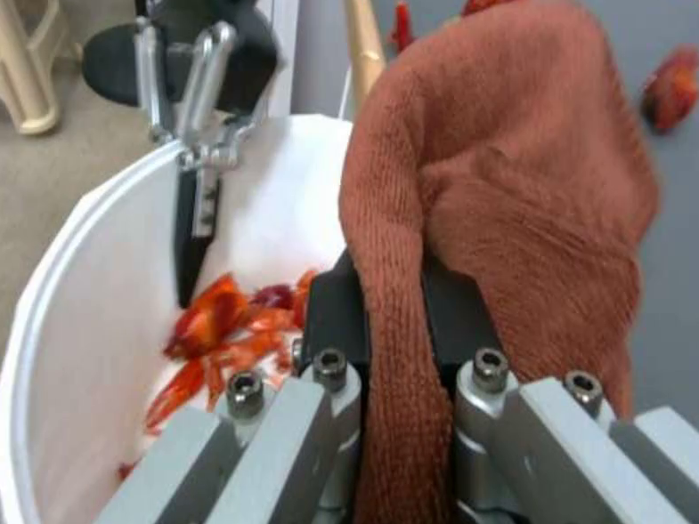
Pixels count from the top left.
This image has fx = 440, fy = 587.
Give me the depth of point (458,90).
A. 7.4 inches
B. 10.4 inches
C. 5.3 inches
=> C. 5.3 inches
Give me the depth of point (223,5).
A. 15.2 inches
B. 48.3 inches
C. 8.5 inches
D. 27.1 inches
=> C. 8.5 inches
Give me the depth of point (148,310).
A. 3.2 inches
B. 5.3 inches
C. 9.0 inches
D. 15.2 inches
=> C. 9.0 inches
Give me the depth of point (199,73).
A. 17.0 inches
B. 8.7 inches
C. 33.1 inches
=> B. 8.7 inches
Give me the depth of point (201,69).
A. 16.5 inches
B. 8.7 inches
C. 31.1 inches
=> B. 8.7 inches
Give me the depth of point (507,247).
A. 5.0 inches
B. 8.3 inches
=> A. 5.0 inches
